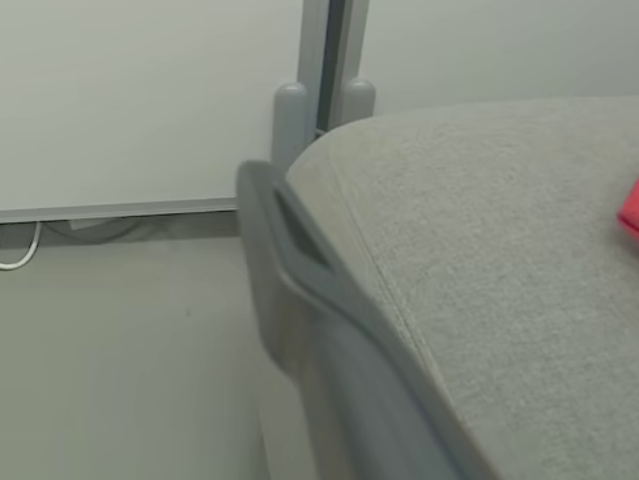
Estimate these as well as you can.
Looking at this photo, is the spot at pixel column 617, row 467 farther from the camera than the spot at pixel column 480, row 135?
No.
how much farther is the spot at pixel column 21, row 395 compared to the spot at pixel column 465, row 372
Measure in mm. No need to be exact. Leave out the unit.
353
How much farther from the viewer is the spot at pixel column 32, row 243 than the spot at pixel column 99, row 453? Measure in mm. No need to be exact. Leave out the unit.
209
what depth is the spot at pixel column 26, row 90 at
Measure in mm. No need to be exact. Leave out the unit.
689
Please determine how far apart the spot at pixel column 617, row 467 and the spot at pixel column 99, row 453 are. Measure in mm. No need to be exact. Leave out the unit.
499
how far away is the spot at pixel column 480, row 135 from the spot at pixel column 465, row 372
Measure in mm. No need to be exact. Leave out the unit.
202
